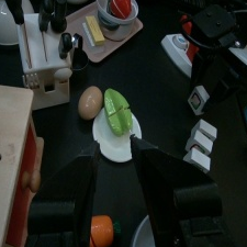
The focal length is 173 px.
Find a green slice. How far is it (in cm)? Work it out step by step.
Location: (117, 115)
Endpoints: (105, 114), (129, 108)
Span in the image = sqrt((129 - 105)**2 + (114 - 108)**2) = 25 px
Real span ~ 5.0 cm
Depth = focal length * real span / span in the image = 173 * 5.0 / 25 = 34.6 cm
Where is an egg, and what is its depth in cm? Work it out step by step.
Location: (89, 102)
Endpoints: (80, 98), (100, 108)
Span in the image = sqrt((100 - 80)**2 + (108 - 98)**2) = 22 px
Real span ~ 4.6 cm
Depth = focal length * real span / span in the image = 173 * 4.6 / 22 = 36.2 cm
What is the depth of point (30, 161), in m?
0.28
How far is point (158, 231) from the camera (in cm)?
7.2
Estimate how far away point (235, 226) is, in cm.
34.4
